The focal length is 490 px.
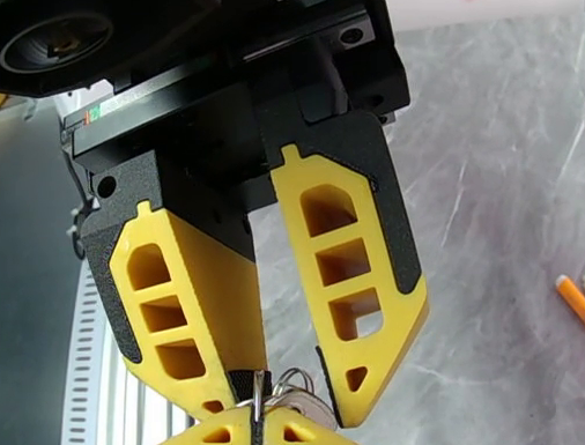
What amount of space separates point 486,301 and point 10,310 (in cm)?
50.2

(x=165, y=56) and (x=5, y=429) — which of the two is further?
(x=5, y=429)

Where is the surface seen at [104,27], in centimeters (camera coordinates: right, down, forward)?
(-2.5, -2.6, 5.9)

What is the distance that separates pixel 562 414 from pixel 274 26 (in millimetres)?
400

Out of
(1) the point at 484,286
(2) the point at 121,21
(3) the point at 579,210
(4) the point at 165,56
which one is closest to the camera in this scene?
(2) the point at 121,21

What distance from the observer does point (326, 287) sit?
0.104m

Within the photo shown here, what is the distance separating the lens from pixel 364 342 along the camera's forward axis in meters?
0.102

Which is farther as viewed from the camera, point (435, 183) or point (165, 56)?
point (435, 183)

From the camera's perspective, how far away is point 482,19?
737 mm

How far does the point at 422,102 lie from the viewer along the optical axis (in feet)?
1.937

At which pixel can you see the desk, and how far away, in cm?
(496, 176), 50.7 cm

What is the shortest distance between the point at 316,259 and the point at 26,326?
0.480 meters

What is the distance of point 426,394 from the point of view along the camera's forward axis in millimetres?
385

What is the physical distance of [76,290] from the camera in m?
0.488

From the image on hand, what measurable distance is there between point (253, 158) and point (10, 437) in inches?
17.19

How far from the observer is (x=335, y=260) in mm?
106

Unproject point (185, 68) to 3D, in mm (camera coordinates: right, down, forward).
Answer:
(-28, -40, 122)

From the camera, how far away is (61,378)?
427 millimetres
